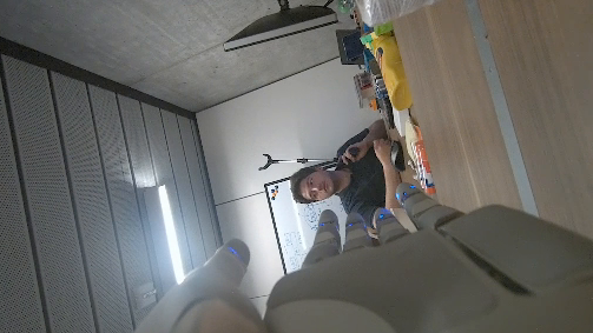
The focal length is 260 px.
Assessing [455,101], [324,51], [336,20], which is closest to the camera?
[455,101]

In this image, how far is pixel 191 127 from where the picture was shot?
98.99 inches

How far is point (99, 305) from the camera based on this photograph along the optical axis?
1302 millimetres

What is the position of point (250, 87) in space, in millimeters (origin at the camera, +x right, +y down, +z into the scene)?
(-426, -664, 2447)

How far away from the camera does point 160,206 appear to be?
172.9 cm

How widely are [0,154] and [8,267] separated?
44.5 centimetres

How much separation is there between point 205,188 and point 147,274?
934 millimetres

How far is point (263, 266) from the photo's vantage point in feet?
7.738

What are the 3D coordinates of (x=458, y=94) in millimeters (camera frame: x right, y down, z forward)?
(183, -74, 304)

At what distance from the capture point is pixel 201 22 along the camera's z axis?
1500mm

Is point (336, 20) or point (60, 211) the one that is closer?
point (336, 20)

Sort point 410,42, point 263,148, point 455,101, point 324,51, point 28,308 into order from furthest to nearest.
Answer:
point 263,148 > point 324,51 > point 28,308 > point 410,42 > point 455,101

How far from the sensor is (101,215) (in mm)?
1452

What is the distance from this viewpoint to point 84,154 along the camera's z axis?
1.458 metres

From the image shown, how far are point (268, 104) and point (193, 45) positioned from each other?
895 millimetres

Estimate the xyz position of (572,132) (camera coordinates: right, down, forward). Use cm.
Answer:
(16.6, -1.9, 16.2)

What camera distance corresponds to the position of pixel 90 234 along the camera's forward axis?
1.364m

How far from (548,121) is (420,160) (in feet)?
1.389

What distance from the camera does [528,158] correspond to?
206 mm

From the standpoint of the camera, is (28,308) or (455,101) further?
(28,308)

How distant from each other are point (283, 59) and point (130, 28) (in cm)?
106.8

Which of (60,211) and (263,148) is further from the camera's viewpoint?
(263,148)

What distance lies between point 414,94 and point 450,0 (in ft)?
0.688
